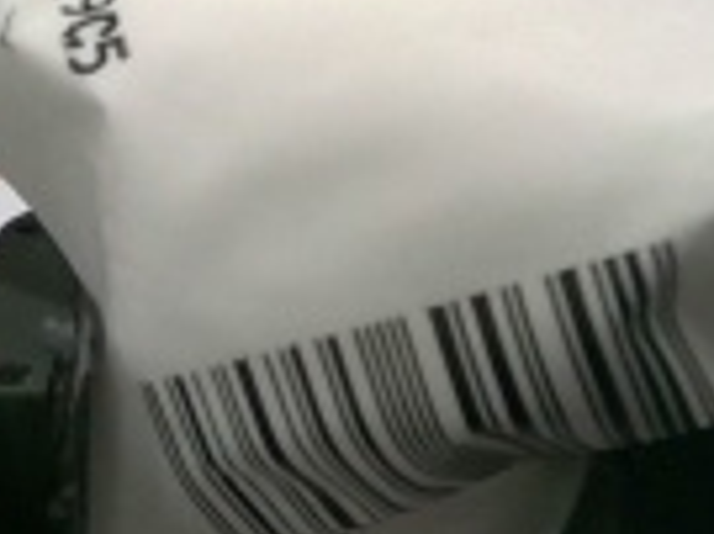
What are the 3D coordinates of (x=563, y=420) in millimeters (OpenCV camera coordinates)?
(12, 9, 74)

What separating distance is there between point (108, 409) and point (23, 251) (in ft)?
0.063

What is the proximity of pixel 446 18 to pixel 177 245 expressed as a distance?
0.022m

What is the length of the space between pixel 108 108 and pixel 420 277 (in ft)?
0.075

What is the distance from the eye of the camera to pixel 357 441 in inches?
2.94

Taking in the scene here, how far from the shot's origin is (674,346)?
0.072m

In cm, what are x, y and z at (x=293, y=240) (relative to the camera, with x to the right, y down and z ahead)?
(-0.4, -0.2, 7.3)

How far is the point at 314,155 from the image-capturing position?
0.073 meters

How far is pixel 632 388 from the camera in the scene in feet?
0.239

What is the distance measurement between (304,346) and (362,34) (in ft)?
0.066

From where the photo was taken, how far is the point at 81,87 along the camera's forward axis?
74mm

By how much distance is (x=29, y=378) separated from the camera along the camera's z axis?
0.076m

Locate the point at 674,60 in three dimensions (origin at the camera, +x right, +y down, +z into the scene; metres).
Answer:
(0.018, -0.012, 0.070)

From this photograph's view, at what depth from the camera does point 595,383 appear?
0.072 metres

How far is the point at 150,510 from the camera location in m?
0.081

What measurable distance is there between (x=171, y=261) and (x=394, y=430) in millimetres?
18

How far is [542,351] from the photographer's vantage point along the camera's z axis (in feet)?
0.233
